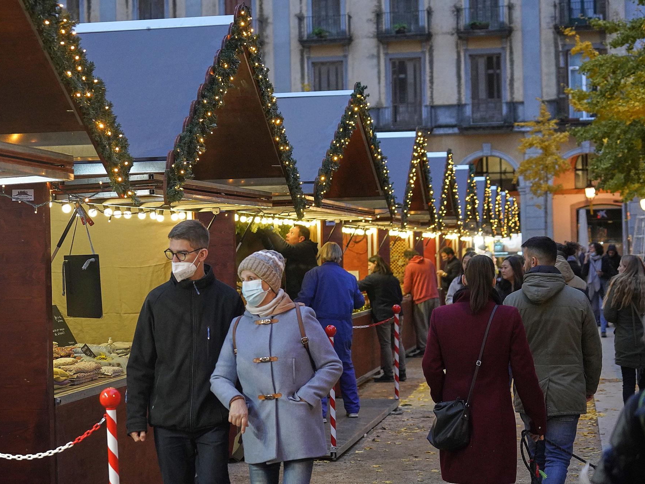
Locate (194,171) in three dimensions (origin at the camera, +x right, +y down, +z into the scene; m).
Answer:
(-1.24, -0.69, 8.71)

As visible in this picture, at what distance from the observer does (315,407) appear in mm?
4383

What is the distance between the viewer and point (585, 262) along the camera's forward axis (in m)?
21.0

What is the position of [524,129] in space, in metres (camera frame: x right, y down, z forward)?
(9.00, -4.99, 39.93)

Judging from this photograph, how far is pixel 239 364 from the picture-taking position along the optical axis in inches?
173

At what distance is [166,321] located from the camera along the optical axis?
15.0 ft

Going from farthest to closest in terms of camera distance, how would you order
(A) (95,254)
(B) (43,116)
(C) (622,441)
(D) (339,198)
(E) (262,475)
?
(D) (339,198) → (A) (95,254) → (B) (43,116) → (E) (262,475) → (C) (622,441)

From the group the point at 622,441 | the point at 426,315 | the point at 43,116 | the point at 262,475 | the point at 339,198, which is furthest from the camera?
the point at 426,315

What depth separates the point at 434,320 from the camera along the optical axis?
16.4 feet

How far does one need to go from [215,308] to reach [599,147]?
1989 centimetres

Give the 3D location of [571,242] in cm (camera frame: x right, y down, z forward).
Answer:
(388, 1, 1397)

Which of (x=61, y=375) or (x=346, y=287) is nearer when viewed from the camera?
(x=61, y=375)

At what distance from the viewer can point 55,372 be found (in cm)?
598

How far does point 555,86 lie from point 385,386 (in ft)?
98.2

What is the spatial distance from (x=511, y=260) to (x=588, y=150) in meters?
32.8

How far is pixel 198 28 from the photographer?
734 centimetres

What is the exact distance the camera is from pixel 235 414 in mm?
4183

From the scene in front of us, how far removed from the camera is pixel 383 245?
15.8m

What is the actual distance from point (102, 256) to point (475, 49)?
112ft

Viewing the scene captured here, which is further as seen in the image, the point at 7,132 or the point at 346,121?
the point at 346,121

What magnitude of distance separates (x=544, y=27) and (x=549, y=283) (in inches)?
1418

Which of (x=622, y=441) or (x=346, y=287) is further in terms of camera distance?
(x=346, y=287)

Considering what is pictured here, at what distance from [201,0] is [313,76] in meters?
6.06
